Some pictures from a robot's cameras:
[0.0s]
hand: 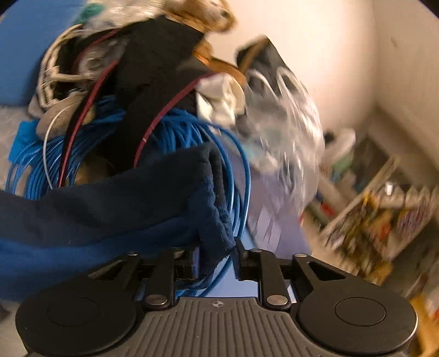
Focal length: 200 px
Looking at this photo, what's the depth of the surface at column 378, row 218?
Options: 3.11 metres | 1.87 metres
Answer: 3.11 metres
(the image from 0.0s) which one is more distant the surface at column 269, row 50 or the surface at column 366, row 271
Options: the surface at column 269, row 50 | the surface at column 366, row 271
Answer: the surface at column 366, row 271
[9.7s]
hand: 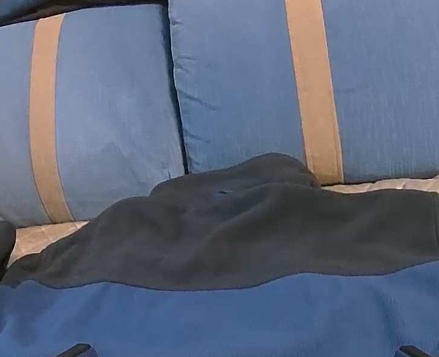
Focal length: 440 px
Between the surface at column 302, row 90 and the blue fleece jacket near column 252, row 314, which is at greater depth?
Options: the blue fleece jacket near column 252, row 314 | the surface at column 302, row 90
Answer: the surface at column 302, row 90
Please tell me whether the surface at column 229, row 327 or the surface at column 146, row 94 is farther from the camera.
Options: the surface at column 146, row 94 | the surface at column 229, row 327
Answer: the surface at column 146, row 94
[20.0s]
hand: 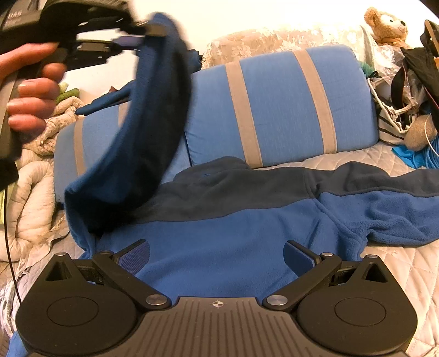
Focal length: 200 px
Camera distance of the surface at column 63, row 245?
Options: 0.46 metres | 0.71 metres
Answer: 0.46 metres
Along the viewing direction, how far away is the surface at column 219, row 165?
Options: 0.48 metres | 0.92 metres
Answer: 0.48 metres
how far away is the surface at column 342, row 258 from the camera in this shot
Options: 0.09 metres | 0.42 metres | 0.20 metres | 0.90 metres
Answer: 0.20 metres
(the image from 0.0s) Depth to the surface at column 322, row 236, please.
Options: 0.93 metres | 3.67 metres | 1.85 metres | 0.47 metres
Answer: 3.67 metres
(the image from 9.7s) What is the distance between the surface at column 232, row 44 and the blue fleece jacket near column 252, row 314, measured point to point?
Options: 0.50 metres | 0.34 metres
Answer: 0.34 metres
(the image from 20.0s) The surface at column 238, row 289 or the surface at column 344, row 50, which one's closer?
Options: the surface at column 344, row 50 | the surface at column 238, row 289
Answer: the surface at column 238, row 289
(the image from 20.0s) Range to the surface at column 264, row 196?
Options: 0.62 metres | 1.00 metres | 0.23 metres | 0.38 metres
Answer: 0.38 metres
